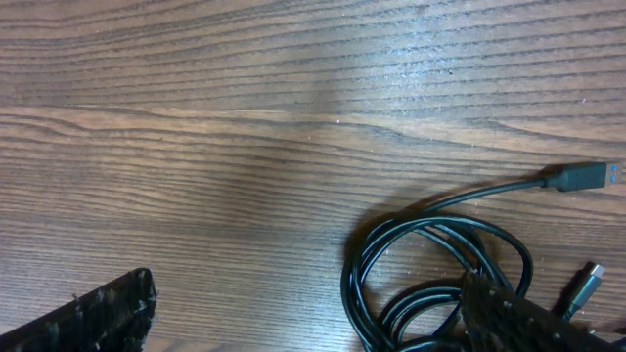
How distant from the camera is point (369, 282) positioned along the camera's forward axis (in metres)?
0.207

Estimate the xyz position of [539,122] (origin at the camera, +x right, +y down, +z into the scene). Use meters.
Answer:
(0.128, -0.031, 0.179)

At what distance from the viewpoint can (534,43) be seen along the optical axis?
0.171m

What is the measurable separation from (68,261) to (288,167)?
0.563ft

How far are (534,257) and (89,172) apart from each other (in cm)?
28.9

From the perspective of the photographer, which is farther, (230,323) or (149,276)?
(230,323)

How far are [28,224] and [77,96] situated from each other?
0.099 meters

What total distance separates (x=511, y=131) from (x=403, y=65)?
73mm

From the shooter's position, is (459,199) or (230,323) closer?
(459,199)

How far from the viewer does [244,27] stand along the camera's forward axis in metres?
0.181

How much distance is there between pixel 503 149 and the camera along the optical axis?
18.4cm

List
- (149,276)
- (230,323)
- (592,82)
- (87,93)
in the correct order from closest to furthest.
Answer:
(149,276) → (592,82) → (87,93) → (230,323)

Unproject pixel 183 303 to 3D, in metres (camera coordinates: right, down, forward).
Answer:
(-0.091, 0.089, 0.221)

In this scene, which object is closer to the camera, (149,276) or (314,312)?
(149,276)

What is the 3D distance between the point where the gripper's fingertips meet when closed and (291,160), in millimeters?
109

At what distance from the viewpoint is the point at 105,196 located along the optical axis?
20.9cm

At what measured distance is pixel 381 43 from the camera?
177 mm

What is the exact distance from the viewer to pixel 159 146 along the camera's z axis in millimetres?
199

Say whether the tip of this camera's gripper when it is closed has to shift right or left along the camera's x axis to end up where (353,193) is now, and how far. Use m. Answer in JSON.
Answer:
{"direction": "right", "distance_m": 0.025}

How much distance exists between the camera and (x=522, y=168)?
7.28 inches

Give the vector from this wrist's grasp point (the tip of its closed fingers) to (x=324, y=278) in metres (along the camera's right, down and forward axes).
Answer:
(0.008, 0.033, 0.113)

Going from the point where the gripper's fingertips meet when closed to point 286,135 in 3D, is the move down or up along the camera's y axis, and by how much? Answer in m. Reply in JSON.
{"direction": "up", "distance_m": 0.058}

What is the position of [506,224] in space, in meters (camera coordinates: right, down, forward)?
(0.117, 0.029, 0.192)

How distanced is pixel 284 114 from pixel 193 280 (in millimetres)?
129

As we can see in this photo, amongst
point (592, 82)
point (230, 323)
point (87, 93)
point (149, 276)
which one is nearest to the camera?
point (149, 276)

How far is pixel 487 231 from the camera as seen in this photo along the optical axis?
18.6cm

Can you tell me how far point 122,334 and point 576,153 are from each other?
0.230 metres
